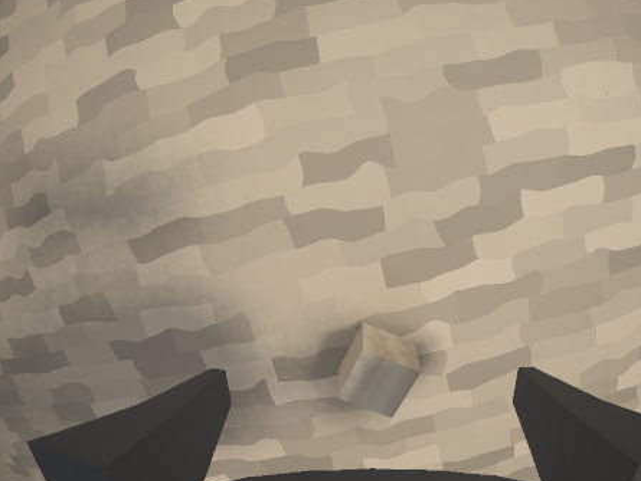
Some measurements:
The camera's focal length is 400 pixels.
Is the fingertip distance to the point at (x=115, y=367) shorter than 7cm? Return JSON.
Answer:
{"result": false}
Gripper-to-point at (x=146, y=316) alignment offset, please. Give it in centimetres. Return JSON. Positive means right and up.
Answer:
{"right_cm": -8.5, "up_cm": 0.6}
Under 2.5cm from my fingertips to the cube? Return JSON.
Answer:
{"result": true}
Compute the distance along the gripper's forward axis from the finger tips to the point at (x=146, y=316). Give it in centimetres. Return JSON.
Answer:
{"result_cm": 3.2}
